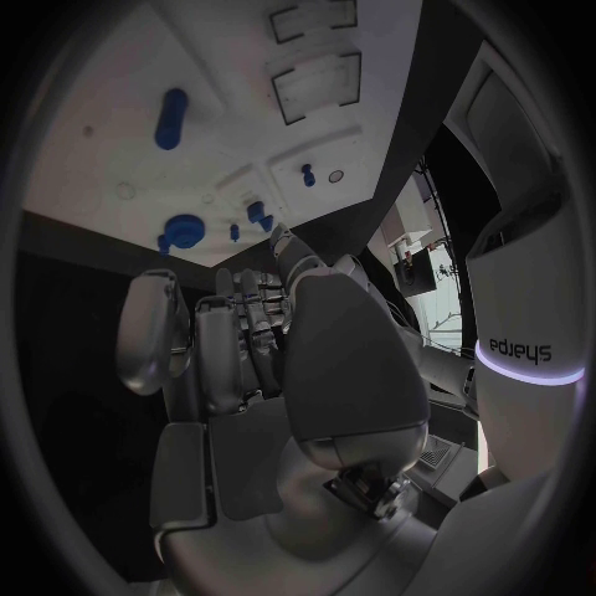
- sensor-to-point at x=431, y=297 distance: 3.062 m
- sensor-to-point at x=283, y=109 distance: 0.099 m
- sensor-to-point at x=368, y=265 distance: 1.418 m
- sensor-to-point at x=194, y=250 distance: 0.281 m
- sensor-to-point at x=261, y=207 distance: 0.219 m
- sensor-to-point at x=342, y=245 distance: 0.529 m
